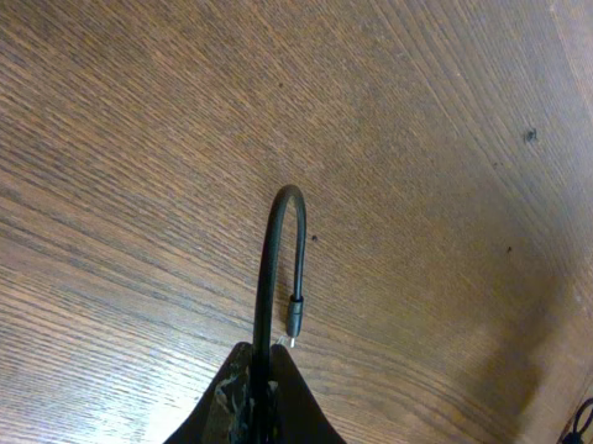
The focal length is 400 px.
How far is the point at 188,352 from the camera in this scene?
0.171 metres

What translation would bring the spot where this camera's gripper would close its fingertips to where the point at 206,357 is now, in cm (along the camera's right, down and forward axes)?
(-3.3, 2.7, 8.2)

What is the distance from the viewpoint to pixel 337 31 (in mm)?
178

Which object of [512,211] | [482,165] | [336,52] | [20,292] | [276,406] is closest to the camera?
[276,406]

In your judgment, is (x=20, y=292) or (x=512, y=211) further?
(x=512, y=211)

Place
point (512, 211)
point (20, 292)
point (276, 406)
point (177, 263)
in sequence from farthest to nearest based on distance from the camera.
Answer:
point (512, 211)
point (177, 263)
point (20, 292)
point (276, 406)

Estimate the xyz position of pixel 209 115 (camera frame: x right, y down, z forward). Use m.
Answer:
(-0.034, -0.041, 0.154)

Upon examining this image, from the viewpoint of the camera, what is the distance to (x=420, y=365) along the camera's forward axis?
0.275 meters

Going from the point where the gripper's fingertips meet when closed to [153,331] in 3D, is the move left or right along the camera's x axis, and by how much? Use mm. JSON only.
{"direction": "left", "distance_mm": 51}

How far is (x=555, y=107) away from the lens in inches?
11.62

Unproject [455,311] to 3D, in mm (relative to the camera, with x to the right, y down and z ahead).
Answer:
(109, 62, 283)

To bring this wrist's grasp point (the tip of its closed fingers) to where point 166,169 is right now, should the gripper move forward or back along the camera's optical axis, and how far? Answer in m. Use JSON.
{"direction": "forward", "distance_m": 0.054}

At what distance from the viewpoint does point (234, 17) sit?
151mm

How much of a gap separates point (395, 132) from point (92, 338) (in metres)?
0.171

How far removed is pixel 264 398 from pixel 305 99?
132 millimetres

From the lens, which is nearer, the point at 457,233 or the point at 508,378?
the point at 457,233

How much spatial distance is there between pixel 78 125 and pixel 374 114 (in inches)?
5.28

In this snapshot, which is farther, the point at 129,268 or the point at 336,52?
the point at 336,52

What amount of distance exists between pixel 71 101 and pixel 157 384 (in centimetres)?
11.7

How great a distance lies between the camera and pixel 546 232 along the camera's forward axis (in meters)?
0.331

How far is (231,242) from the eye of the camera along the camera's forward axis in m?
0.171

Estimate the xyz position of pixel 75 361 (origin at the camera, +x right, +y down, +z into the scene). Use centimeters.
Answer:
(-8.3, 5.3, 14.5)

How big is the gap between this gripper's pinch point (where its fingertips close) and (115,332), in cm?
8.5

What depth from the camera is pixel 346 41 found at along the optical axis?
182mm

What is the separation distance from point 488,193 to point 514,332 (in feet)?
0.458

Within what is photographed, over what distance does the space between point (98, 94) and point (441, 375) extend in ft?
0.922

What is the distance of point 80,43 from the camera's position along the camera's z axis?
0.124m
